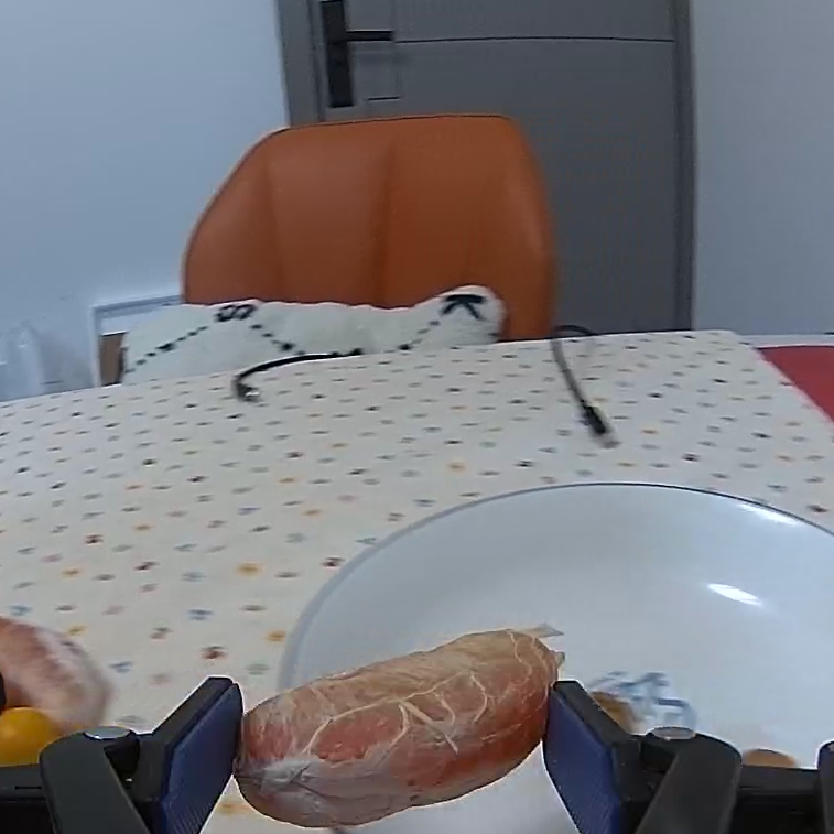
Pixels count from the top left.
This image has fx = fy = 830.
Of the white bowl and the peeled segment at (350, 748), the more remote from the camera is the white bowl.
